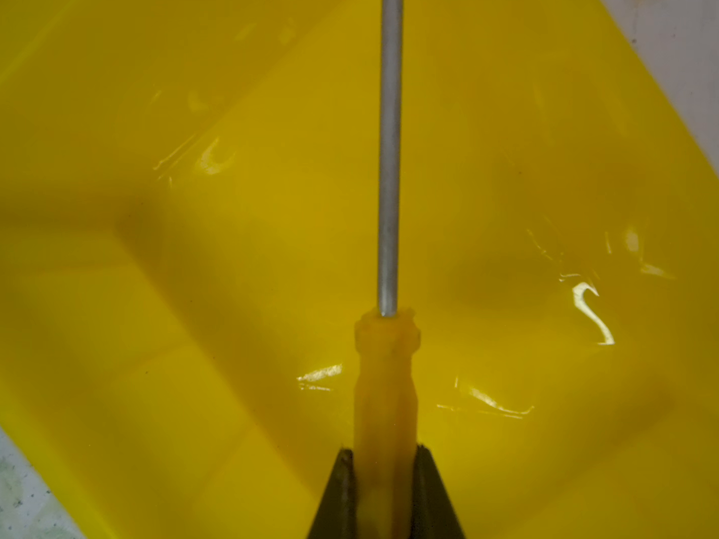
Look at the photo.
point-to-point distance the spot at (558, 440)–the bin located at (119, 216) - 20.9 cm.
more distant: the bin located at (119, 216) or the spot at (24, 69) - The bin located at (119, 216).
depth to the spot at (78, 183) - 12.7 cm.
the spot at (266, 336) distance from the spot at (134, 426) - 5.3 cm.
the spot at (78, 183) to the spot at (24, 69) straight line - 4.4 cm.
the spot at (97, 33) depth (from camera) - 9.2 cm.
